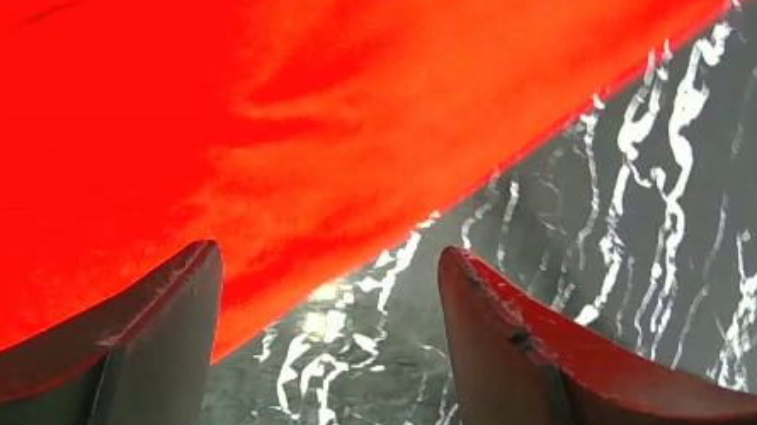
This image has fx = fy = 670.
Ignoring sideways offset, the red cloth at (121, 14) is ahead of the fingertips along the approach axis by 0.092 metres.
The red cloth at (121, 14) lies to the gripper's left.
